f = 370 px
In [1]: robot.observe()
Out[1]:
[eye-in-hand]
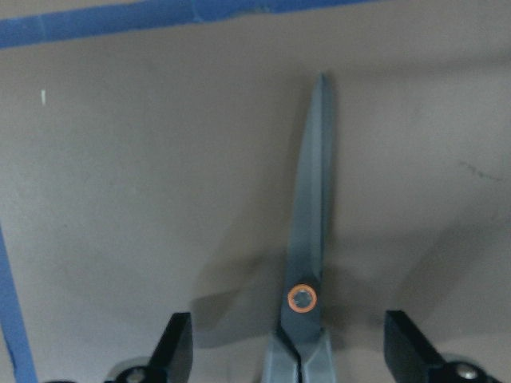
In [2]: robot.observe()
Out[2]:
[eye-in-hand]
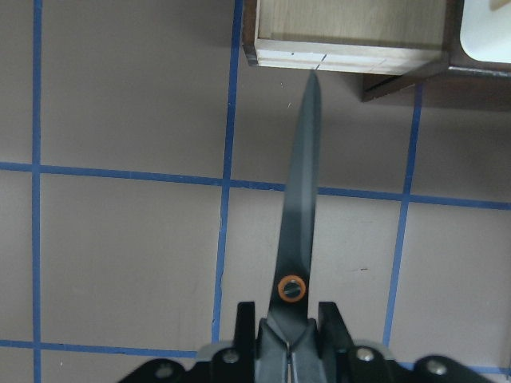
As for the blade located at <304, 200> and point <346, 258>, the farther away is point <346, 258>.
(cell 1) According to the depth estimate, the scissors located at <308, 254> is 5.5 inches from the camera.
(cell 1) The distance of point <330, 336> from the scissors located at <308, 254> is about 1.5 inches.
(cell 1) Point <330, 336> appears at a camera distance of 5.9 inches.
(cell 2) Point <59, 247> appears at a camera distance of 19.0 inches.
